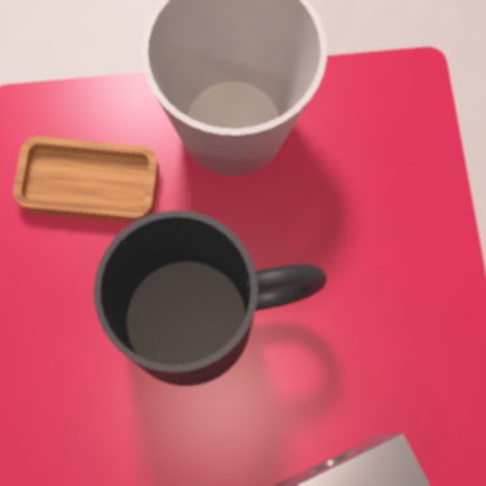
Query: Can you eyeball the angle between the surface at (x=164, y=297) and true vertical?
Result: 90°.
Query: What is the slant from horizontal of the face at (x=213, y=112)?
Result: 0°.
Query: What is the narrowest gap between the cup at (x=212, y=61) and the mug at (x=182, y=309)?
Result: 39 millimetres.
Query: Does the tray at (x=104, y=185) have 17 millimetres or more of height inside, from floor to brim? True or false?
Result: False.
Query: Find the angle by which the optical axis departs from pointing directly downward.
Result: 15°.
